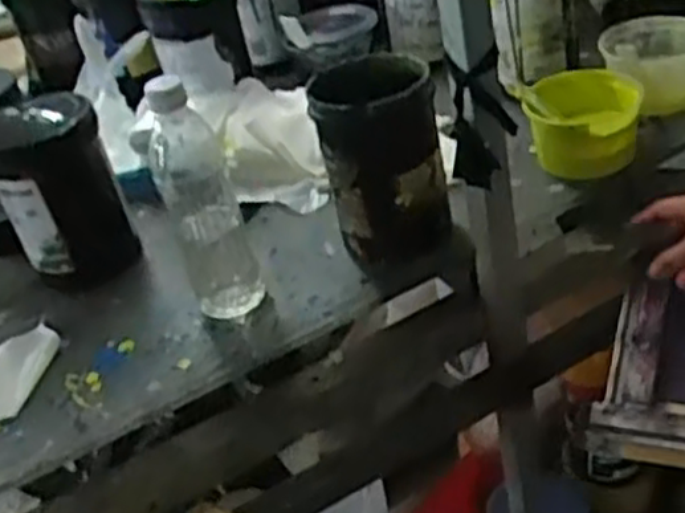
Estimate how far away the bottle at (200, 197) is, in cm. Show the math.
Endpoints: (151, 79), (245, 316)
True size: about 21.4 cm
Apparent size = sqrt((245 - 151)^2 + (316 - 79)^2) = 255 px
Focal length: about 950 px
Depth = focal length * true size / apparent size = 950 * 21.4 / 255 = 79.7 cm
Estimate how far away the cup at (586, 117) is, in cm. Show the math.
Endpoints: (515, 94), (643, 94)
True size: about 12.4 cm
Apparent size = 643 - 515 = 128 px
Depth = focal length * true size / apparent size = 950 * 12.4 / 128 = 92.0 cm
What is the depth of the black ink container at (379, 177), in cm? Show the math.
Endpoints: (360, 57), (414, 258)
True size: about 18.3 cm
Apparent size = sqrt((414 - 360)^2 + (258 - 57)^2) = 208 px
Depth = focal length * true size / apparent size = 950 * 18.3 / 208 = 83.6 cm
